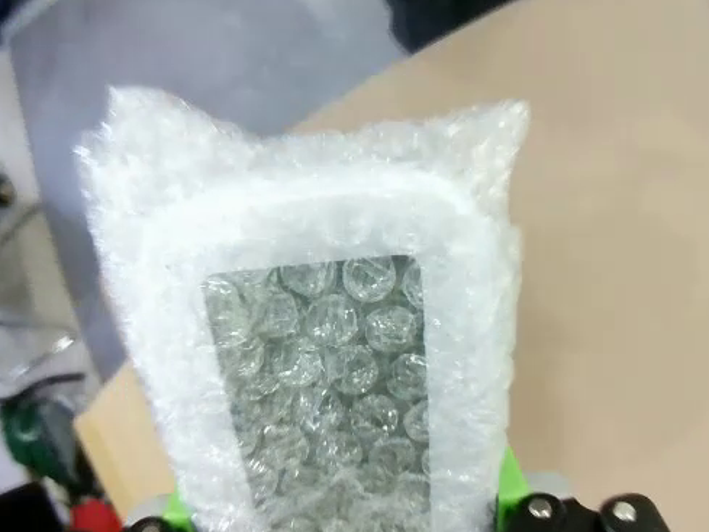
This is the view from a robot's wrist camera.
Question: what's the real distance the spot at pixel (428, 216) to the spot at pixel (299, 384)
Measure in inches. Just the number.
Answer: 1.6

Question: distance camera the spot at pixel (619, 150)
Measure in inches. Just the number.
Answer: 18.2

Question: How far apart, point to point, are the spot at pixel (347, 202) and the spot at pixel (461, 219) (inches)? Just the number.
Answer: 0.8

